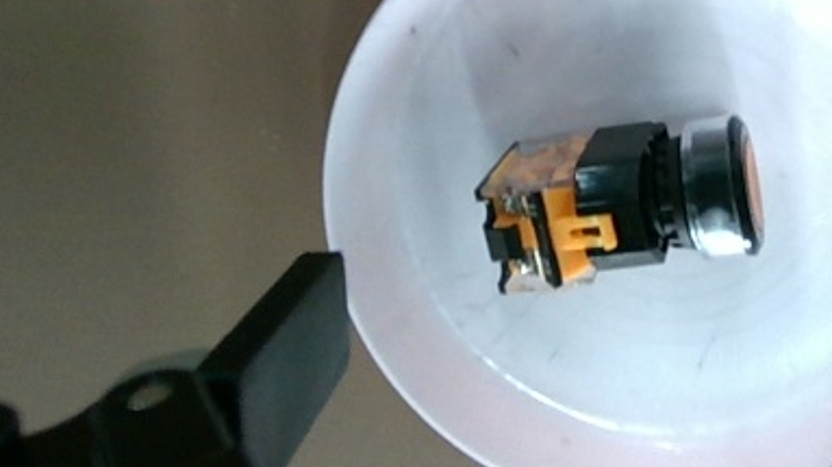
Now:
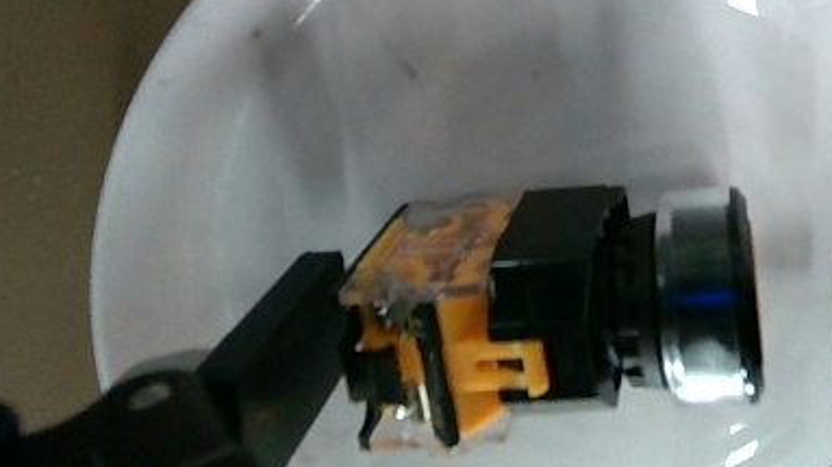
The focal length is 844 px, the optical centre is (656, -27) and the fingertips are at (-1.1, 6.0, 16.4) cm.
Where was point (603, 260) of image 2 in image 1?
[648, 165]
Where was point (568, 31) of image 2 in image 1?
[619, 17]
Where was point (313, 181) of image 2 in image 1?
[455, 127]
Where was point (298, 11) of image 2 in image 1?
[439, 14]
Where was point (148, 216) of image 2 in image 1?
[352, 154]
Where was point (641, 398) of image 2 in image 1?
[680, 255]
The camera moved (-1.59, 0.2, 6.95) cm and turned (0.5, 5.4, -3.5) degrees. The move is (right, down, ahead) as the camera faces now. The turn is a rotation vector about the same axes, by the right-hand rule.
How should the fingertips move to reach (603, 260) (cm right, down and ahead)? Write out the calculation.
Match in image 1: (648, 165)
Lens distortion: small
Corrected for the turn = (648, 165) rotated by (-0.5, -5.4, 3.5) degrees = (556, 171)
Shift in y = 171 − 260 = -89 px
Pixels from centre = 171 − (-27) = 198 px
Depth = (focal length × move down − pixels from centre × move ahead) ÷ shift = (844 × 0.2 − 198 × 6.95) ÷ (-89) = (168.8 − 1376.1) ÷ (-89) = -1207.3 ÷ (-89) = 13.6 cm
Right of the camera = (x − centre x) × depth ÷ focal length = (603 − 656) × 13.6 ÷ 844 = -0.9 cm
Down from the camera = (y − centre y) × depth ÷ focal length = (260 − (-27)) × 13.6 ÷ 844 = 4.6 cm
Offset = (right, down, depth) − fingertips = (-0.9, 4.6, 13.6) − (-1.1, 6.0, 16.4) = (0.2, -1.4, -2.8) cm
Would the fingertips close on that exact spot? maybe
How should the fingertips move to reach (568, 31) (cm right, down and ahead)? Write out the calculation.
Match in image 1: (619, 17)
Lens distortion: small
Corrected for the turn = (619, 17) rotated by (-0.5, -5.4, 3.5) degrees = (536, 20)
Shift in x = 536 − 568 = -32 px
Pixels from centre = 536 − 656 = -120 px
Depth = (focal length × move right − pixels from centre × move ahead) ÷ shift = (844 × (-1.59) − (-120) × 6.95) ÷ (-32) = (-1341.96 − (-834)) ÷ (-32) = -507.96 ÷ (-32) = 15.9 cm
Right of the camera = (x − centre x) × depth ÷ focal length = (568 − 656) × 15.9 ÷ 844 = -1.7 cm
Down from the camera = (y − centre y) × depth ÷ focal length = (31 − (-27)) × 15.9 ÷ 844 = 1.1 cm
Offset = (right, down, depth) − fingertips = (-1.7, 1.1, 15.9) − (-1.1, 6.0, 16.4) = (-0.6, -4.9, -0.5) cm
Would the fingertips close on that exact spot? no
